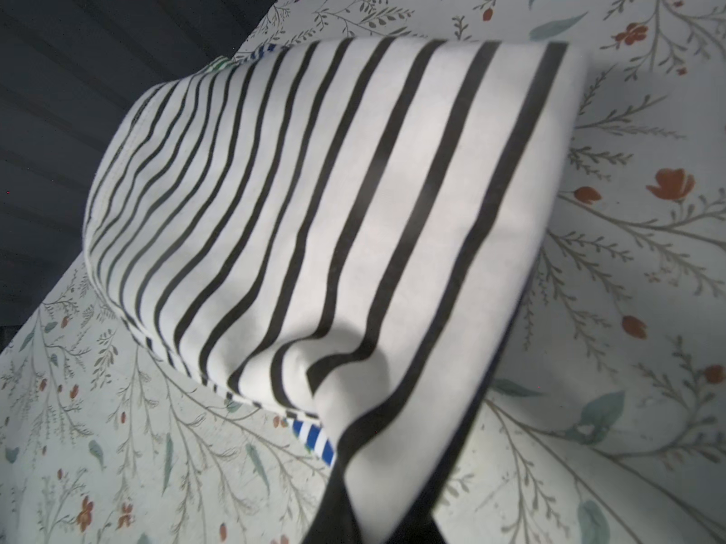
Query: Quick one: depth of the surface at column 57, row 478 (mm)?
Result: 255
Query: Tell me the distance from the camera to the surface at column 134, row 152. I need it in mm.
Result: 221
Query: How far into the scene is the surface at column 377, row 155, counting from the camera (mm)?
Result: 115
Query: Find how much deeper the surface at column 260, row 95 is than the surface at column 325, row 145 in this image. I need it in mm.
Result: 31
Query: Estimate the real-world distance between the surface at column 684, row 439 and the surface at column 57, row 478. I need it in mm.
Result: 399
Query: Depth reading at the surface at column 203, row 184 (mm)?
Result: 182
Query: Tell me the distance between the surface at column 377, row 155 and the surface at column 260, row 95. I need it in mm.
Result: 88
Query: Camera distance of the surface at column 684, row 439 (mm)?
Result: 107
